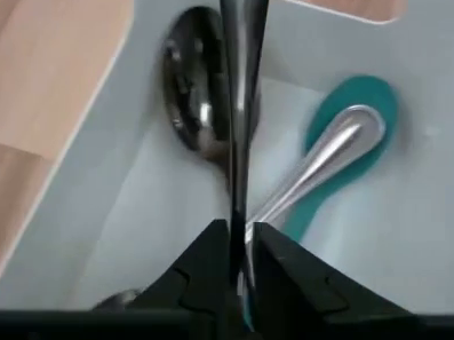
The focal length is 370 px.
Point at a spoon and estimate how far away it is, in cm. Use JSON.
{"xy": [189, 80], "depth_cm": 16.3}
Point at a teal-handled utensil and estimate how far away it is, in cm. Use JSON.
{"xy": [371, 91], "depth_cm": 17.0}
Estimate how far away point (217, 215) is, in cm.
17.0
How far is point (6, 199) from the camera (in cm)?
17.7
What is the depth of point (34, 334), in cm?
3.4
